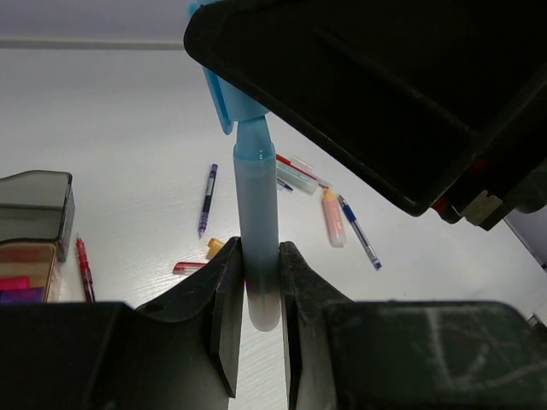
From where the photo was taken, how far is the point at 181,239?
423 millimetres

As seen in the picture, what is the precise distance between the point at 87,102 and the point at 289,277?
1.631 ft

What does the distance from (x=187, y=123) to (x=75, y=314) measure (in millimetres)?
525

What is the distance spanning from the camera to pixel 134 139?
47.2 centimetres

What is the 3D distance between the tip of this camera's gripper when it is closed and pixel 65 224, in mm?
271

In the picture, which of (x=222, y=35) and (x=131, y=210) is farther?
(x=131, y=210)

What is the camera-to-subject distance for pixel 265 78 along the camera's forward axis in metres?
0.087

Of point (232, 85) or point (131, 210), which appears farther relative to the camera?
point (131, 210)

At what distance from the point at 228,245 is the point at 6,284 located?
0.303 m

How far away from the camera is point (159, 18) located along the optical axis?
0.582 metres

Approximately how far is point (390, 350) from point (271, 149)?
8.4cm

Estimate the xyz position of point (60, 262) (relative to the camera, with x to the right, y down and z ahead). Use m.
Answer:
(-0.232, 0.057, 0.356)

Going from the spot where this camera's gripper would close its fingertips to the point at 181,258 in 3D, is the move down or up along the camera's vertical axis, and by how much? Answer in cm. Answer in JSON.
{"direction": "down", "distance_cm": 4.3}

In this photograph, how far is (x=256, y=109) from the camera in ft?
0.332

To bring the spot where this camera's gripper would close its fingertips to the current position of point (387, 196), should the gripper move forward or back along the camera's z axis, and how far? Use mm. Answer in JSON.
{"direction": "back", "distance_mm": 62}

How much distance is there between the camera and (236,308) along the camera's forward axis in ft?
0.248

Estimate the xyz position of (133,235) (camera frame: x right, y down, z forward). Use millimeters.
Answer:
(-172, 31, 402)

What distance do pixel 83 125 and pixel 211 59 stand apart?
1.466 ft

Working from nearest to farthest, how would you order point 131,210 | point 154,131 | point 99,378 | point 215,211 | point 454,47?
1. point 99,378
2. point 454,47
3. point 131,210
4. point 215,211
5. point 154,131

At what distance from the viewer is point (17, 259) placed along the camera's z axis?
32.9 centimetres

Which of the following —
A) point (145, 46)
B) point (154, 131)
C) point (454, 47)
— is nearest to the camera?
point (454, 47)

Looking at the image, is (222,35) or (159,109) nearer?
(222,35)

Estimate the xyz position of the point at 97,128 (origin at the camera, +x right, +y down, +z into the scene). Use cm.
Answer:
(-24.7, -11.3, 45.9)

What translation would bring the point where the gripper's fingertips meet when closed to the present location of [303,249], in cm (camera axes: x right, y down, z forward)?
(4.6, 4.1, 33.3)

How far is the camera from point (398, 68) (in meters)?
0.079

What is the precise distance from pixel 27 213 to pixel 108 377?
0.426m

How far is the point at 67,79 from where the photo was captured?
0.482m
